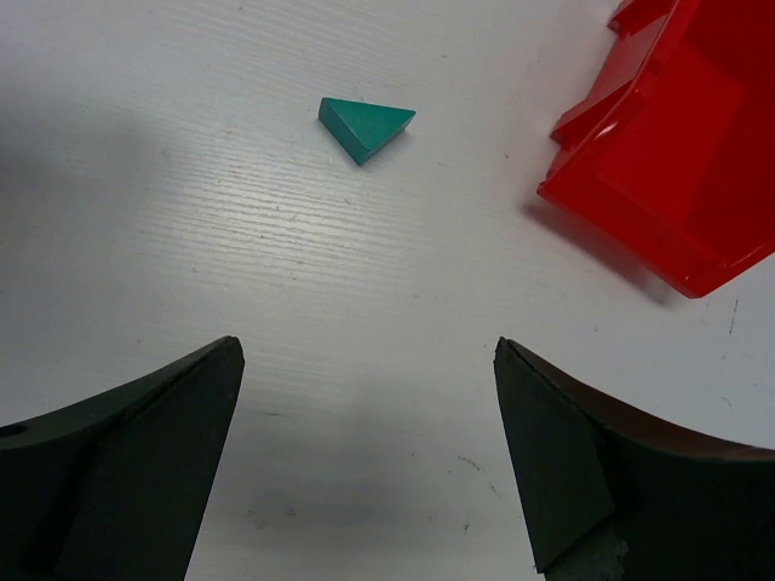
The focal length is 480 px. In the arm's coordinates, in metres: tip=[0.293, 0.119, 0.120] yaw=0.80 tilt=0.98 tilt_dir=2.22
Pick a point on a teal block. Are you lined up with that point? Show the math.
Teal block: pixel (365, 127)
Spot straight below the gripper: (332, 343)
Error right in the image ≈ 0.011 m
Error up in the image ≈ 0.109 m
Image right, in the arm's axes = (cos(yaw), sin(yaw)) = (cos(0.80), sin(0.80)) = (0.697, 0.717)
Image up, in the arm's axes = (-sin(yaw), cos(yaw)) = (-0.717, 0.697)
Move = error right × image right + error up × image up = 0.011 × (0.697, 0.717) + 0.109 × (-0.717, 0.697) = (-0.070, 0.084) m
New position = tip + move = (0.293, 0.119) + (-0.070, 0.084) = (0.223, 0.203) m
Distance to move = √((-0.070)² + 0.084²) = 0.109 m
Lined up (within 0.02 m)? 0.109 ≥ 0.02, so no
